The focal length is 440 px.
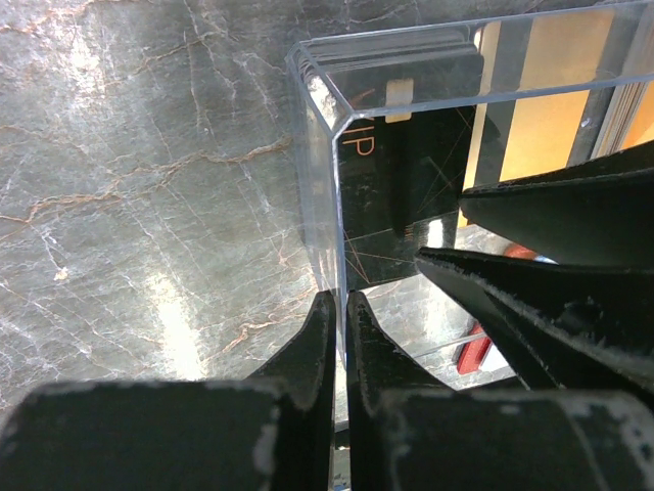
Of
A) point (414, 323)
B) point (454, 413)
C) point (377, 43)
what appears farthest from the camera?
point (414, 323)

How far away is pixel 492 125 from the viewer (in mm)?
170

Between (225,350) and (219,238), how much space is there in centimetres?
6.9

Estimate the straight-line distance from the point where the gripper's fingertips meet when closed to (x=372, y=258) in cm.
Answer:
2.4

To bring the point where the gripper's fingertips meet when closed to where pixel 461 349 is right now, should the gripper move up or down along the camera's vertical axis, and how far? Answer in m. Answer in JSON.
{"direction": "down", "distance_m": 0.048}

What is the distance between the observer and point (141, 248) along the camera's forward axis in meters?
0.173

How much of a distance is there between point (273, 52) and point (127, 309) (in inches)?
4.75

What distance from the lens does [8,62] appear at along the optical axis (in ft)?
0.413

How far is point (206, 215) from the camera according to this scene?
172mm

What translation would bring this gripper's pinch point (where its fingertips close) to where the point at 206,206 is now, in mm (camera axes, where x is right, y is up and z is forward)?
(-51, 34, 20)

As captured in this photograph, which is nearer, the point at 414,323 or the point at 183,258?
the point at 183,258

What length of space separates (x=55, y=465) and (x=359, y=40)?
141 mm

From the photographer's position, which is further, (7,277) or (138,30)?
(7,277)

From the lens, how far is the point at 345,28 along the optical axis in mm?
142

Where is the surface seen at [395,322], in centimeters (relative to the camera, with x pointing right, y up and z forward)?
(3.9, -4.3, 24.4)

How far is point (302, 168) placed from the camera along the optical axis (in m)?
0.169

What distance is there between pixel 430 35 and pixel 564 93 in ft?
0.209

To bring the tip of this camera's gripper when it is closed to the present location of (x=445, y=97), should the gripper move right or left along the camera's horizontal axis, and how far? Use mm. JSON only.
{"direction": "right", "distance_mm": 29}

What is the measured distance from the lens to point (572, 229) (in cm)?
12.8

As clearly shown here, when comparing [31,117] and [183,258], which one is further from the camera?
[183,258]

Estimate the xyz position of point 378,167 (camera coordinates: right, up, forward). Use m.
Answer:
(0.016, 0.025, 0.140)

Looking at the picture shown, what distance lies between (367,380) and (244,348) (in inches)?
6.15

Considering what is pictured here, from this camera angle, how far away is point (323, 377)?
0.264 ft

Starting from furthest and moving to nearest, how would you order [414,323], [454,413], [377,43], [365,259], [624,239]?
[414,323], [365,259], [377,43], [624,239], [454,413]

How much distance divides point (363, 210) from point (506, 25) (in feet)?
0.273

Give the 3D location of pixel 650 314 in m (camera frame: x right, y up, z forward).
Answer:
(0.054, -0.012, 0.071)

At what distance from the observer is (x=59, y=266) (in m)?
0.169
